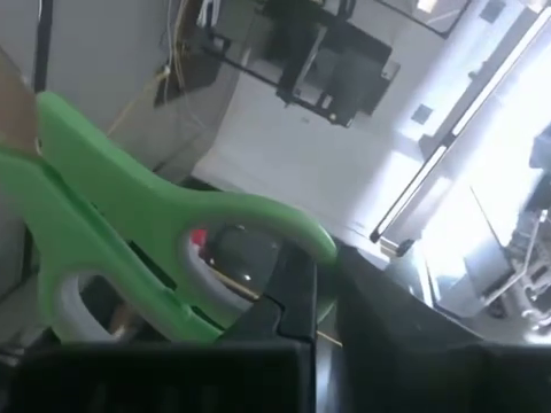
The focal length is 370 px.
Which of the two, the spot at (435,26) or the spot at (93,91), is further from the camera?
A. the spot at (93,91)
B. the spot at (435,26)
B
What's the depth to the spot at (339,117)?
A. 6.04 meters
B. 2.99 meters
B
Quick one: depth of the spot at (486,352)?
0.04 meters.
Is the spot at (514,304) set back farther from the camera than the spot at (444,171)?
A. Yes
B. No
B
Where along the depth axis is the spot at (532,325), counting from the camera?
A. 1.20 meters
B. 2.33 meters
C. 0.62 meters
B
